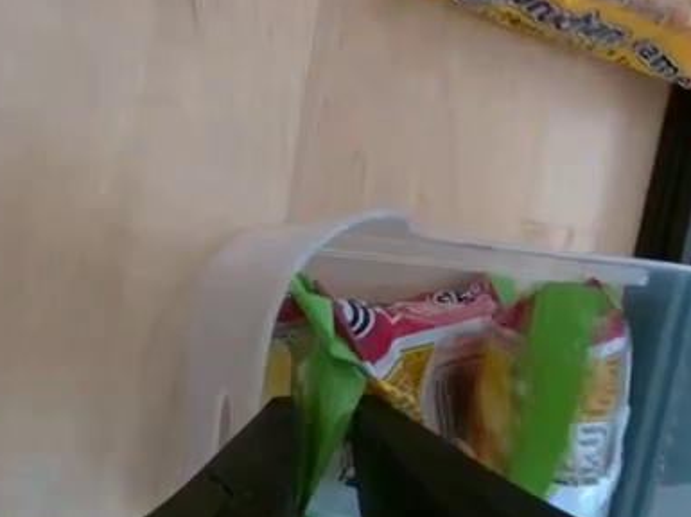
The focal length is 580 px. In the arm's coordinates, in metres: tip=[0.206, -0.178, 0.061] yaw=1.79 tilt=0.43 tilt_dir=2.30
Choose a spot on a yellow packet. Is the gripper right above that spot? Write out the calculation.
Yellow packet: pixel (679, 36)
Where the gripper would land: (221, 355)
Offset right in the picture: about 0.150 m
Offset up in the picture: about 0.098 m
Picture right, in the arm's axes = (cos(yaw), sin(yaw)) = (cos(1.79), sin(1.79)) = (-0.217, 0.976)
Picture up, in the arm's axes = (-sin(yaw), cos(yaw)) = (-0.976, -0.217)
Move = offset right * picture right + offset up * picture up = 0.150 * (-0.217, 0.976) + 0.098 * (-0.976, -0.217) = (-0.128, 0.125) m
Target = tip + move = (0.206, -0.178) + (-0.128, 0.125) = (0.078, -0.053) m
Distance to move = sqrt((-0.128)^2 + 0.125^2) = 0.179 m
Lined up (within 0.02 m)? 0.179 >= 0.02, so no
